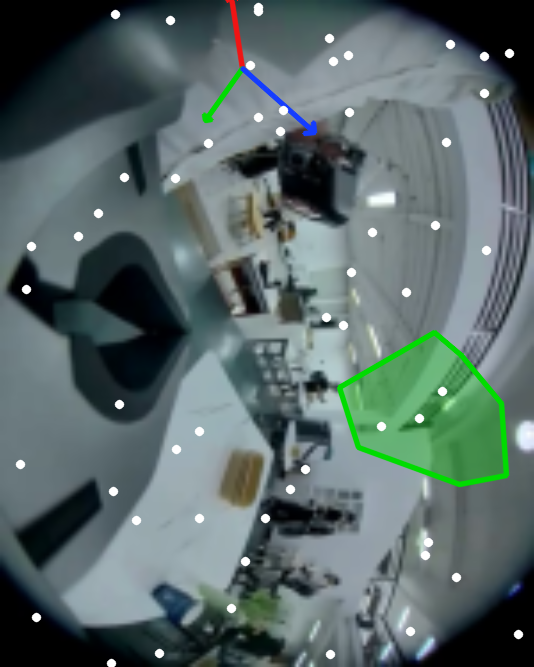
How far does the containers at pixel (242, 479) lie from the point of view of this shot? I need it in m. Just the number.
0.32
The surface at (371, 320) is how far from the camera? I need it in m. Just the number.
4.38
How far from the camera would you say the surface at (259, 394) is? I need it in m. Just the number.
2.41
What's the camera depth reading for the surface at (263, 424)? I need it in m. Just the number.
2.09
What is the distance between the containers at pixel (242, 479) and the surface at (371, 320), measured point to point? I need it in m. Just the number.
5.33
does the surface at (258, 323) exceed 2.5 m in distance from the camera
yes
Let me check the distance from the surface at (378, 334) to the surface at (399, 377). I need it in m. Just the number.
1.59
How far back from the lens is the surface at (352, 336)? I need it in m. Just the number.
5.57
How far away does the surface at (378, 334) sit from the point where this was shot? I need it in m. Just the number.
3.95
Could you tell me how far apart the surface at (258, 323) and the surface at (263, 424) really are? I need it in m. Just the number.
1.89
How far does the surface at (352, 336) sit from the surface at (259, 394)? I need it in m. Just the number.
4.72
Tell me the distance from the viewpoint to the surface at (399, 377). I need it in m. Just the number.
2.72
